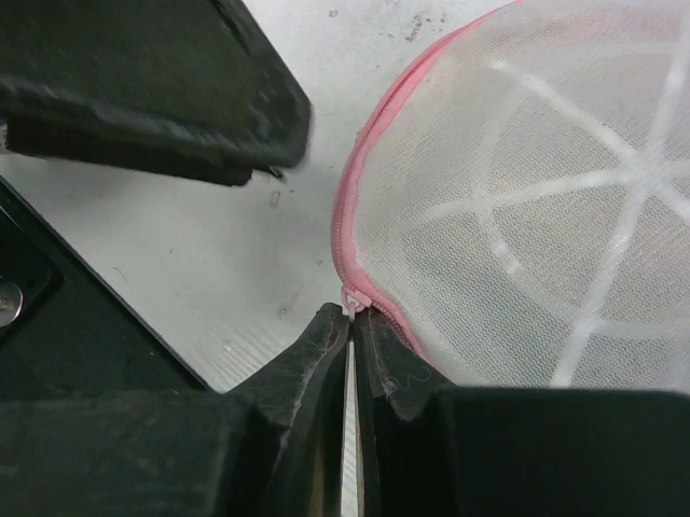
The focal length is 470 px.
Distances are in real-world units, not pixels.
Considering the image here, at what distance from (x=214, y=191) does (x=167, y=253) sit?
5.0 cm

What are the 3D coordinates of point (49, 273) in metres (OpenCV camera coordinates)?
(-0.192, 0.009, 0.307)

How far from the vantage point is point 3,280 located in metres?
0.313

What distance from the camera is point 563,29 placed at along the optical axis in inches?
6.27

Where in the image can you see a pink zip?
(343, 215)

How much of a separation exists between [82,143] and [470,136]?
0.128 metres

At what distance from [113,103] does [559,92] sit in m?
0.145

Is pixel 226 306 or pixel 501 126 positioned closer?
pixel 501 126

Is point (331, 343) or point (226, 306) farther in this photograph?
point (226, 306)

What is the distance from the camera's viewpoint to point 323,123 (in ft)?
0.999

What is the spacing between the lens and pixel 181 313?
28.7 cm

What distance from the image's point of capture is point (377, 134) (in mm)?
154

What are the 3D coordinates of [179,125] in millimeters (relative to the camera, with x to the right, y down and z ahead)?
(-26, -21, 75)

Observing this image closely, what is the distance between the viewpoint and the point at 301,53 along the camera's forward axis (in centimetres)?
32.5

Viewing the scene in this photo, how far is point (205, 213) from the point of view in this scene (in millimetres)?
304

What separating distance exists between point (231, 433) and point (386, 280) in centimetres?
10.7

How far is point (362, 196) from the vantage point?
14.9 cm

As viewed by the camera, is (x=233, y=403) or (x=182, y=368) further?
(x=182, y=368)
